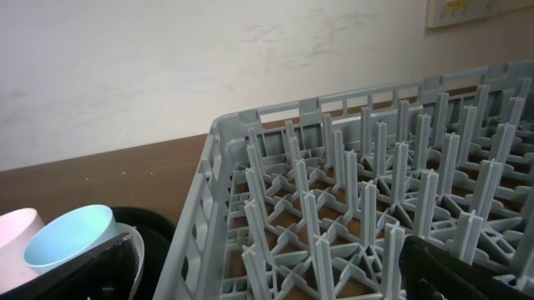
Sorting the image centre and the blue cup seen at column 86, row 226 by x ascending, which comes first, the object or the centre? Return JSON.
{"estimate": "the object"}

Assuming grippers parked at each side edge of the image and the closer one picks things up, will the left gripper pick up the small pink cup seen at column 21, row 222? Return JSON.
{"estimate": "yes"}

